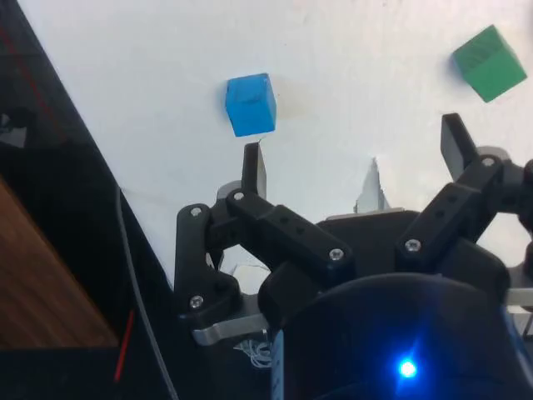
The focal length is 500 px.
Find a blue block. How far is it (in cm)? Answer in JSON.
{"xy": [250, 104], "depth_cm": 56.8}
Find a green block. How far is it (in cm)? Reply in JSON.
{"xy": [489, 63], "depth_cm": 51.7}
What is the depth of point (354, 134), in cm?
65.7
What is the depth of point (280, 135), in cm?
66.4
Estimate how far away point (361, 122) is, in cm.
64.3
